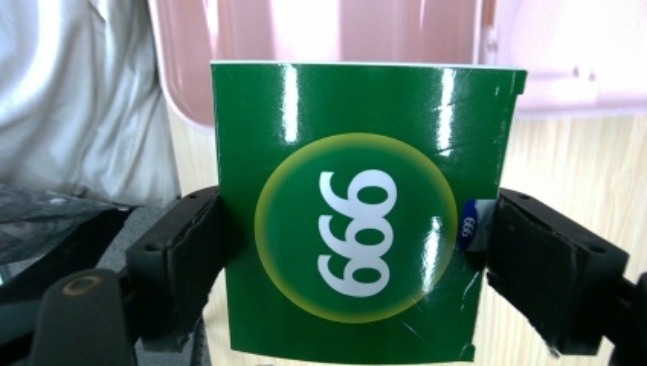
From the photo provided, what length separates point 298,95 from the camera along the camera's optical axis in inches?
3.09

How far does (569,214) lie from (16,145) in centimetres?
52.8

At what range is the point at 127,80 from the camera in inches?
12.91

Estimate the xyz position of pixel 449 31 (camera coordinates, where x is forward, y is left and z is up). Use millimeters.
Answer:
(280, -107, 129)

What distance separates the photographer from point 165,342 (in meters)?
0.07

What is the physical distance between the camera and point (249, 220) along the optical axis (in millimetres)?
89

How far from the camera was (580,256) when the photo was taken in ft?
0.21

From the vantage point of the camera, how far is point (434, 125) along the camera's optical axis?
0.258ft

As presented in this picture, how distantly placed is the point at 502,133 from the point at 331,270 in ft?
0.18

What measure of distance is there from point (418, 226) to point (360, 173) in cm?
2.1

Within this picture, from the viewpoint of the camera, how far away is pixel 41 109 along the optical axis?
11.39 inches

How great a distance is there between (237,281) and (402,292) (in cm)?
4.6

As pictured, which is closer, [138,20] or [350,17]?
[350,17]

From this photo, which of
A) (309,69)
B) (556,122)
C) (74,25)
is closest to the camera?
(309,69)

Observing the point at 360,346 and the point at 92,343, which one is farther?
the point at 360,346

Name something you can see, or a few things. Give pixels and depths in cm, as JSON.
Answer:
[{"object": "pink case", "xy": [321, 29], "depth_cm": 27.6}]

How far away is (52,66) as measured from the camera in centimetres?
27.2

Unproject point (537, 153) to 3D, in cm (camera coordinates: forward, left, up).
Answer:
(31.0, -20.2, 2.8)
